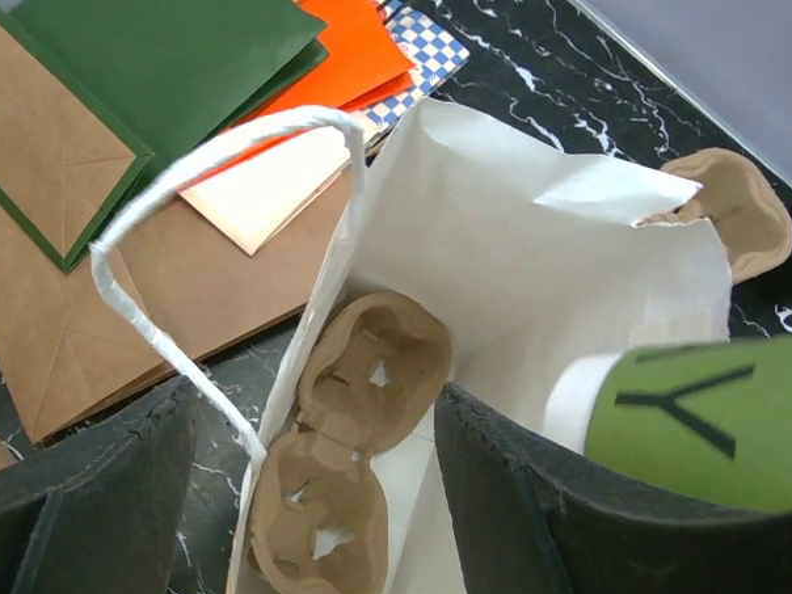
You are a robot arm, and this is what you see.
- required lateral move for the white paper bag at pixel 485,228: Right.
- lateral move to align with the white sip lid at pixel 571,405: Right: 6.7 cm.
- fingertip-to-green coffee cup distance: 9.4 cm.
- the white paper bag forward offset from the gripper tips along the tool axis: 11.5 cm.
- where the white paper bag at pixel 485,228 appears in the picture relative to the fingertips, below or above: Above.
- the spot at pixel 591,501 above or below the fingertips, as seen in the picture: Below.
